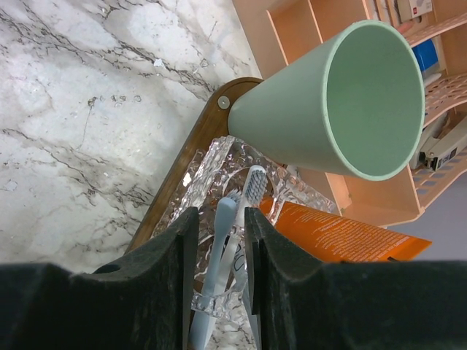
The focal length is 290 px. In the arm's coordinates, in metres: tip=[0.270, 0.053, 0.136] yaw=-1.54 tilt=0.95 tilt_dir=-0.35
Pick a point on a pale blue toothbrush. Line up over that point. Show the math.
Pale blue toothbrush: at (220, 241)
Going straight down, the gripper lands at: (217, 210)
Offset right in the image ~ 0.005 m
Offset up in the image ~ -0.020 m
Image right, in the arm's axes = (cos(yaw), sin(yaw)) = (cos(-1.54), sin(-1.54)) = (0.031, -1.000)
Image up, in the arm's axes = (-sin(yaw), cos(yaw)) = (1.000, 0.031)
Move = offset right * image right + offset up * image up = 0.005 * (0.031, -1.000) + (-0.020) * (1.000, 0.031) = (-0.020, -0.006) m
Goal = tip + move = (0.270, 0.053) + (-0.020, -0.006) = (0.250, 0.047) m
Length of the move = sqrt((-0.020)**2 + (-0.006)**2) = 0.021 m
Lined up before the move (within 0.02 m)? 0.021 >= 0.02, so no
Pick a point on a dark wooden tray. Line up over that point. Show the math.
Dark wooden tray: at (194, 147)
Going straight down, the gripper lands at: (217, 210)
Offset right in the image ~ 0.020 m, after correcting for the viewing angle (in raw pixels, the point is left of the landing spot)
Offset up in the image ~ 0.039 m
Image right, in the arm's axes = (cos(yaw), sin(yaw)) = (cos(-1.54), sin(-1.54)) = (0.031, -1.000)
Image up, in the arm's axes = (-sin(yaw), cos(yaw)) = (1.000, 0.031)
Move = offset right * image right + offset up * image up = 0.020 * (0.031, -1.000) + 0.039 * (1.000, 0.031) = (0.040, -0.019) m
Goal = tip + move = (0.270, 0.053) + (0.040, -0.019) = (0.310, 0.034) m
Length of the move = sqrt(0.040**2 + (-0.019)**2) = 0.044 m
Lined up before the move (within 0.02 m)? 0.044 >= 0.02, so no
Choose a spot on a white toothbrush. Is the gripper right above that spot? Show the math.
White toothbrush: at (255, 186)
Going straight down, the gripper lands at: (217, 210)
Offset right in the image ~ 0.024 m
Offset up in the image ~ 0.011 m
Image right, in the arm's axes = (cos(yaw), sin(yaw)) = (cos(-1.54), sin(-1.54)) = (0.031, -1.000)
Image up, in the arm's axes = (-sin(yaw), cos(yaw)) = (1.000, 0.031)
Move = offset right * image right + offset up * image up = 0.024 * (0.031, -1.000) + 0.011 * (1.000, 0.031) = (0.012, -0.024) m
Goal = tip + move = (0.270, 0.053) + (0.012, -0.024) = (0.282, 0.029) m
Length of the move = sqrt(0.012**2 + (-0.024)**2) = 0.027 m
Lined up (within 0.02 m)? 0.027 >= 0.02, so no
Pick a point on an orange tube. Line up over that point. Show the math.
Orange tube: at (343, 236)
Going straight down, the gripper lands at: (217, 210)
Offset right in the image ~ 0.061 m
Offset up in the image ~ -0.016 m
Image right, in the arm's axes = (cos(yaw), sin(yaw)) = (cos(-1.54), sin(-1.54)) = (0.031, -1.000)
Image up, in the arm's axes = (-sin(yaw), cos(yaw)) = (1.000, 0.031)
Move = offset right * image right + offset up * image up = 0.061 * (0.031, -1.000) + (-0.016) * (1.000, 0.031) = (-0.014, -0.061) m
Goal = tip + move = (0.270, 0.053) + (-0.014, -0.061) = (0.256, -0.008) m
Length of the move = sqrt((-0.014)**2 + (-0.061)**2) = 0.063 m
Lined up before the move (within 0.02 m)? 0.063 >= 0.02, so no
